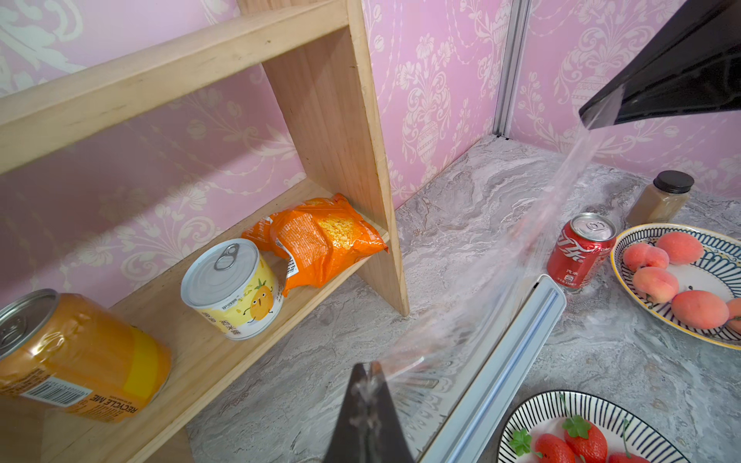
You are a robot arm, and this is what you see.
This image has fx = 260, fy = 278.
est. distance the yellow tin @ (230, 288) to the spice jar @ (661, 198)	65.6 cm
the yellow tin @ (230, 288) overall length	9.6 cm
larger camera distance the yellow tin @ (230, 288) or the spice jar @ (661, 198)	the spice jar
